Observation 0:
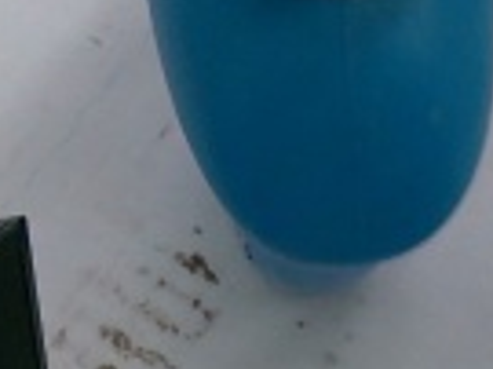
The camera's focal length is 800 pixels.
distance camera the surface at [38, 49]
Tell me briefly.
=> Somewhere near 286 mm.
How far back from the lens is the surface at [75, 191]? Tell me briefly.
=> It's 277 mm away.
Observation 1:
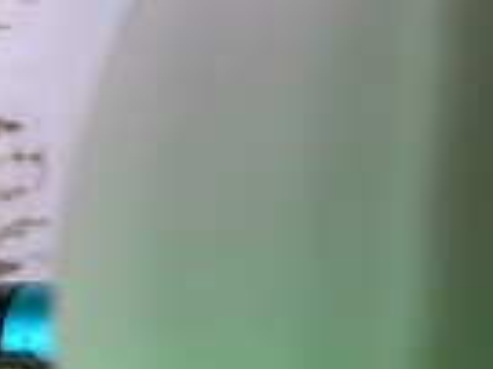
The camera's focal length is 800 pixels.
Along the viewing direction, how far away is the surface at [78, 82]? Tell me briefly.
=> Somewhere near 269 mm.
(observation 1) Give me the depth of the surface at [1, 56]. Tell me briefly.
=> I'd estimate 272 mm.
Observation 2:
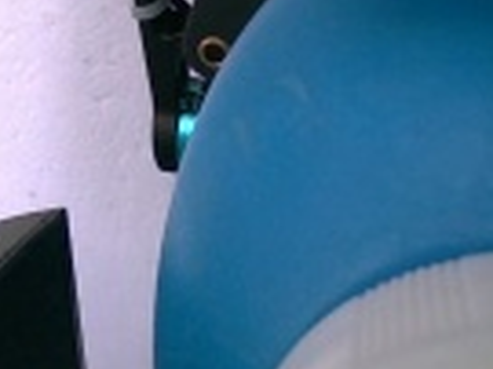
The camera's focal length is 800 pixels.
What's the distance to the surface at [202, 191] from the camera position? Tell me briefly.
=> It's 76 mm away.
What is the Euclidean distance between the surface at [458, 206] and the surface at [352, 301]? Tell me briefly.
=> approx 12 mm
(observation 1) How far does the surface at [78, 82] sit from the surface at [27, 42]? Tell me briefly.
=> Approximately 21 mm.
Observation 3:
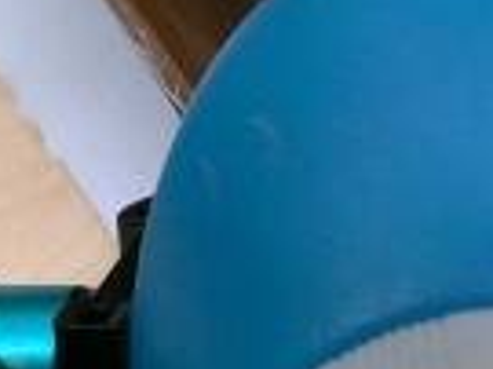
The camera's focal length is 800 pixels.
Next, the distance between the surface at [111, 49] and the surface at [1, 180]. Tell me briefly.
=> Approximately 96 mm.
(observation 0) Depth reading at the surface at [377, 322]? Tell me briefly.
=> It's 265 mm away.
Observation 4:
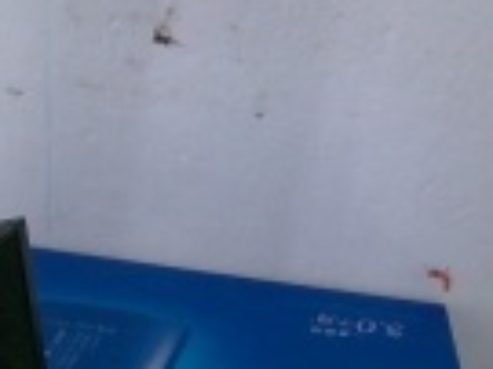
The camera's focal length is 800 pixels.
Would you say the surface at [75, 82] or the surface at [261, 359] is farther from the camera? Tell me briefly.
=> The surface at [75, 82] is further.
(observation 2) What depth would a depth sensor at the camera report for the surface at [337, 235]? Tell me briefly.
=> The camera is 67 mm from the surface at [337, 235].
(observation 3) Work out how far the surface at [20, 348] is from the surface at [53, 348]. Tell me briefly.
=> I get 4 mm.
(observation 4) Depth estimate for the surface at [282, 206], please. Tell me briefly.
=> 299 mm.
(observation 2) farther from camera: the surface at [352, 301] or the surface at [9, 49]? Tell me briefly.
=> The surface at [9, 49], it's more distant.
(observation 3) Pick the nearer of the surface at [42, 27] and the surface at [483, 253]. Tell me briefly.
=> The surface at [483, 253] is nearer.
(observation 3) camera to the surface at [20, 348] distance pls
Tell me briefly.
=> The depth is 104 mm.
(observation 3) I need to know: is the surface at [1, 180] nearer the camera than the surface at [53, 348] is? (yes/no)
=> no
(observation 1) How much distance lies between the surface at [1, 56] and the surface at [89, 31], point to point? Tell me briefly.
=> It comes to 29 mm.
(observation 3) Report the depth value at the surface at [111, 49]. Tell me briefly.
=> I'd estimate 393 mm.
